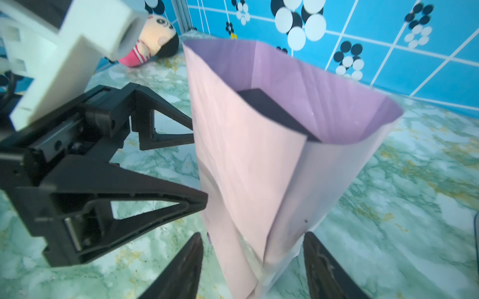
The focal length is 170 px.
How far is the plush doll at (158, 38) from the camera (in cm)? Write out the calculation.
Physical span ≈ 13.8 cm
Edge pixels: (142, 63), (170, 22)
Span in pixels = √((170 - 142)² + (63 - 22)²) = 50 px
Depth = focal length × physical span / span in pixels = 170 × 13.8 / 50 = 46.9 cm
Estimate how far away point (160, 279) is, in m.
0.062
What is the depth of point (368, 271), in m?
0.193
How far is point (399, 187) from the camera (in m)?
0.254
